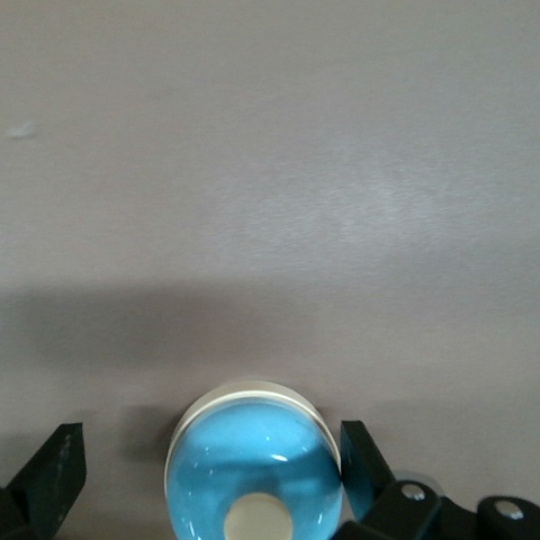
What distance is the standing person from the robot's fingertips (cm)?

I don't see a standing person.

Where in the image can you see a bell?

[253, 468]

